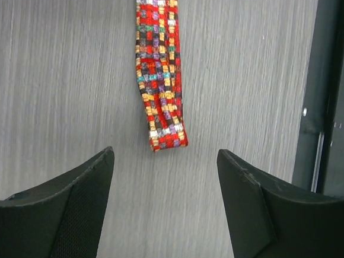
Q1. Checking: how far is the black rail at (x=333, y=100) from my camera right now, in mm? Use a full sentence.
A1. The camera is separated from the black rail at (x=333, y=100) by 267 millimeters.

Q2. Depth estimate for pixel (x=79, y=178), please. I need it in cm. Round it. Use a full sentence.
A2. The distance from the camera to pixel (x=79, y=178) is 10 centimeters.

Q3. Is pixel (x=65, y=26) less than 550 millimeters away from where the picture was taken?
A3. Yes

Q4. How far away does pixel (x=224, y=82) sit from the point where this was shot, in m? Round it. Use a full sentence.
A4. In camera coordinates, pixel (x=224, y=82) has a depth of 0.26 meters.

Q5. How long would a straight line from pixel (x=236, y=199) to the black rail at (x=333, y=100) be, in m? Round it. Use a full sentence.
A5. Between pixel (x=236, y=199) and the black rail at (x=333, y=100), the distance is 0.23 meters.

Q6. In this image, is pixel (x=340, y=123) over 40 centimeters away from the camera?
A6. No

